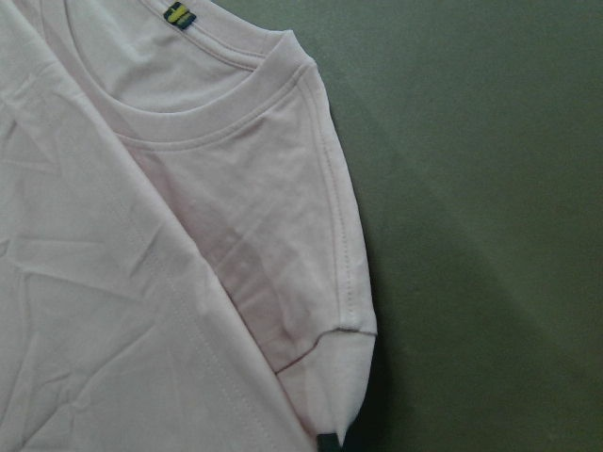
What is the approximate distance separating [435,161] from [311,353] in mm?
105

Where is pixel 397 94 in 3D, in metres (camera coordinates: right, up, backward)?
(0.046, 0.063, -0.212)

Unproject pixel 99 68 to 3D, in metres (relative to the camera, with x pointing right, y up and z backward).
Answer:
(-0.114, 0.088, -0.244)

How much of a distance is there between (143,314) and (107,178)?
7.4cm

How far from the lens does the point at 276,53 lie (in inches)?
8.85

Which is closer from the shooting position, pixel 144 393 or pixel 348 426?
pixel 348 426

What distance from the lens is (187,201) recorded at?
22.5 cm

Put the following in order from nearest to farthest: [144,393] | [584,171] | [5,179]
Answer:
[584,171] < [144,393] < [5,179]

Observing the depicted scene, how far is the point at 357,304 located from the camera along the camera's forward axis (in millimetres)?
187

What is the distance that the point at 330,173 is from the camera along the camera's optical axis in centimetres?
21.2

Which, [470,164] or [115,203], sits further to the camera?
[115,203]

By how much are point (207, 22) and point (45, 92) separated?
10.2 cm

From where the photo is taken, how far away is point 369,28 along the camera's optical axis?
21.8 cm

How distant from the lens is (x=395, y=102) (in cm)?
21.1

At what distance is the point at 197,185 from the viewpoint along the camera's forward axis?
0.739ft

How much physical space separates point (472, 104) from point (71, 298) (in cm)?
22.5

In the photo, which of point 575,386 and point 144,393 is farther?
point 144,393

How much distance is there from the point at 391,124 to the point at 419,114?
0.55 inches

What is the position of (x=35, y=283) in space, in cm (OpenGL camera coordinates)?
(-14.5, -3.2, -23.6)

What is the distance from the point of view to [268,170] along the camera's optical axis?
0.218m

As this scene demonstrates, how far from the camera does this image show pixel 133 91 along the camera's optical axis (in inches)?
9.39

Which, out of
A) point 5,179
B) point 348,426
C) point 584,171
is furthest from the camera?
point 5,179

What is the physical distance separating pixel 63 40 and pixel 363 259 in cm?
21.2
